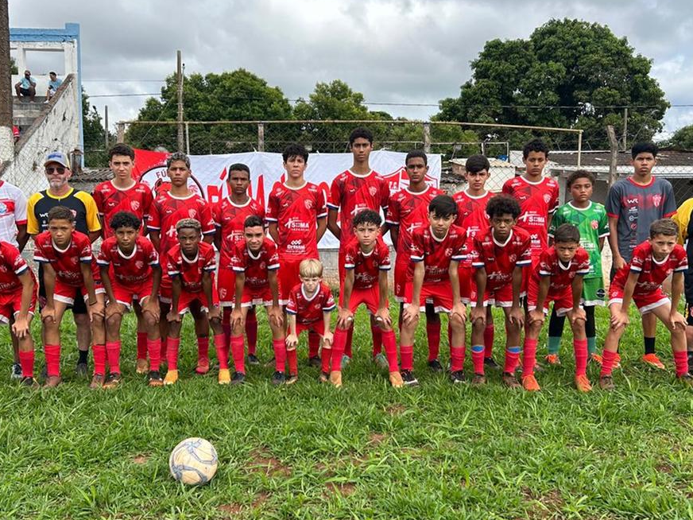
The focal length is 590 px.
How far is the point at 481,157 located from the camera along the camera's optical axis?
575 centimetres

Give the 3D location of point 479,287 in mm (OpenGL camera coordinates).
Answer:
(1153, -241, -5214)

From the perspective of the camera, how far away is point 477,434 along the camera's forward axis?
4036 millimetres

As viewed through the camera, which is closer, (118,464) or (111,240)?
(118,464)

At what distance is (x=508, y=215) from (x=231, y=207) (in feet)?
8.31

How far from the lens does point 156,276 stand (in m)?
5.07

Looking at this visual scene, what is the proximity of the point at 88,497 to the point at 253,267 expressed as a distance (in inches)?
101

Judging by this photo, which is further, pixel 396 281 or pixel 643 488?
pixel 396 281

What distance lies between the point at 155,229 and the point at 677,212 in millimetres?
4989

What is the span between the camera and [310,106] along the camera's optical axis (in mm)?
35145

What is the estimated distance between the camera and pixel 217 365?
564 centimetres

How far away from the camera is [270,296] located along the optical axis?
5.42 m

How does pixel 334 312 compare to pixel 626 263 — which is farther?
pixel 334 312

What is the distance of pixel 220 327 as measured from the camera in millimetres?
5193

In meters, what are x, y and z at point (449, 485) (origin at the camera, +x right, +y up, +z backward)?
(0.57, -1.26, -3.31)

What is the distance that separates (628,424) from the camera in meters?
4.24

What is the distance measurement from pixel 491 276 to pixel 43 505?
382 cm

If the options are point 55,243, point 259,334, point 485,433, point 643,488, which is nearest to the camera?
point 643,488

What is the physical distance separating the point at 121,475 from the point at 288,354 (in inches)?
80.7

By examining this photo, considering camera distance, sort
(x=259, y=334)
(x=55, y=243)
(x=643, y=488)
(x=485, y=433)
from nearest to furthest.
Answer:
(x=643, y=488), (x=485, y=433), (x=55, y=243), (x=259, y=334)

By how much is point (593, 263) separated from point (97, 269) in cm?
455

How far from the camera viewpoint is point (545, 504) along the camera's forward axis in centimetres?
323

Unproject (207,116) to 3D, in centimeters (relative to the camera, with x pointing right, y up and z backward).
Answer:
(-790, 814, -3310)
